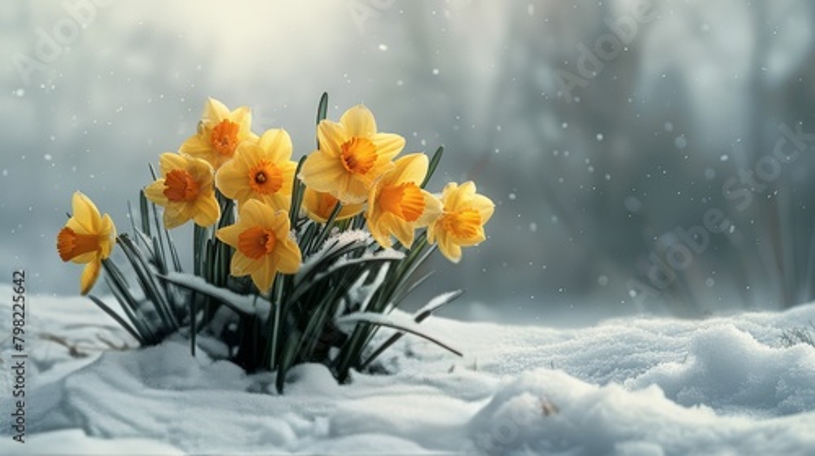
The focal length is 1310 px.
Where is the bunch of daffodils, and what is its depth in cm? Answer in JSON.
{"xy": [279, 241], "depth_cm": 93.0}
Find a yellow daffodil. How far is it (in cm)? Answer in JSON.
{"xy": [87, 240], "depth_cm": 98.3}
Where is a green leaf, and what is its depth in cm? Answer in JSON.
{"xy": [396, 326], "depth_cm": 96.0}
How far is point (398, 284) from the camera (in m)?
1.017
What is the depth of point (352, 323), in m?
0.976
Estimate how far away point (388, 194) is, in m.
0.949
